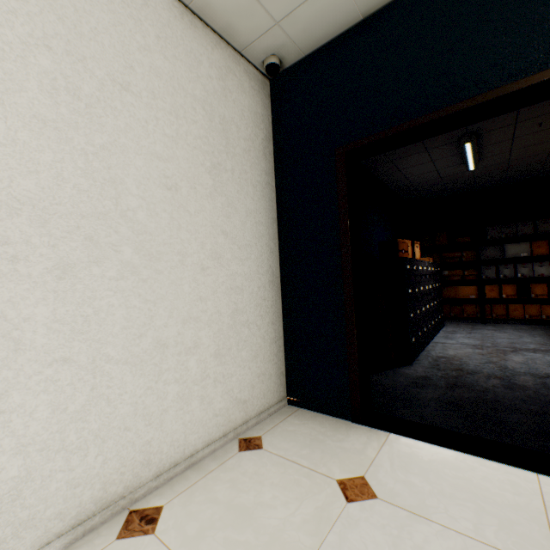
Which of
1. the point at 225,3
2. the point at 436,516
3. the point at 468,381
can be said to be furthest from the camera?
the point at 468,381

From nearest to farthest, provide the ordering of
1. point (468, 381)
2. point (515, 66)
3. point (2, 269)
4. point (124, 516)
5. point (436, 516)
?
point (2, 269), point (436, 516), point (124, 516), point (515, 66), point (468, 381)

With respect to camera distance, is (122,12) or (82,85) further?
(122,12)

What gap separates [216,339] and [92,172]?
121cm

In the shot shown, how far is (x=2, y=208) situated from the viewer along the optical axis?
1.10 meters

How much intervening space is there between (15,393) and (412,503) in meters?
1.81

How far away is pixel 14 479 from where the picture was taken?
42.4 inches

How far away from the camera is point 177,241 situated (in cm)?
171

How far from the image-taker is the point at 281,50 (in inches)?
89.2

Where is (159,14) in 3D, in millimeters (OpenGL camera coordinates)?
(-721, 1626, -1715)

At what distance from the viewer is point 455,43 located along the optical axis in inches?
66.9

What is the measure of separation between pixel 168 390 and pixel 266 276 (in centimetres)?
116

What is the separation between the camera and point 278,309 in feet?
8.15

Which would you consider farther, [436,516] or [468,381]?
[468,381]

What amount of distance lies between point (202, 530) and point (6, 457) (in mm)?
853

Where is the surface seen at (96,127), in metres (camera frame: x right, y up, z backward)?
(-0.90, 0.75, -1.39)

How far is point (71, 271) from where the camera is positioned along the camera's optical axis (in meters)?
1.27

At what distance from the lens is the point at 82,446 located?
4.13 ft

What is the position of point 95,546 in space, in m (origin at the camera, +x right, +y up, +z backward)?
(-0.77, -1.17, -1.18)

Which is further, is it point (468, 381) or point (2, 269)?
point (468, 381)

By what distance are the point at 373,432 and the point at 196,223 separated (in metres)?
1.91

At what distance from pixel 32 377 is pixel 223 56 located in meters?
2.41

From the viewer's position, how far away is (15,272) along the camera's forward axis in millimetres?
1119
